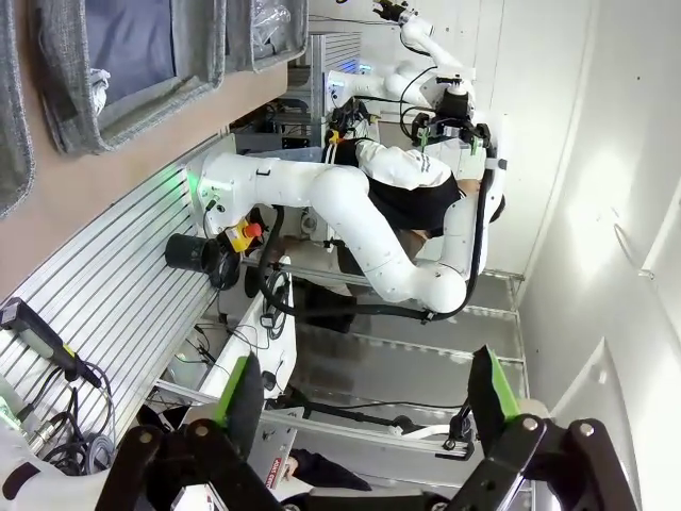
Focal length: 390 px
- How far would I have to move to get from pixel (154, 130) to pixel (279, 348) in a straight line? Answer in feet. Just the number.
= 3.4
- How far away from the viewer does pixel (635, 351) sit? Answer in feet. Just the number.
= 5.5
- How far is pixel (607, 17) from me, looking through this camera? Answer in feet. Just the number.
= 7.0
- Find which of pixel (154, 130) and pixel (279, 348) lies farther from the camera.
= pixel (279, 348)
- Measure the straight-line distance from pixel (81, 75) to pixel (272, 331). Answer in feet. Just the number.
= 3.5
- Which is closer: pixel (450, 371), pixel (272, 331)?
= pixel (272, 331)
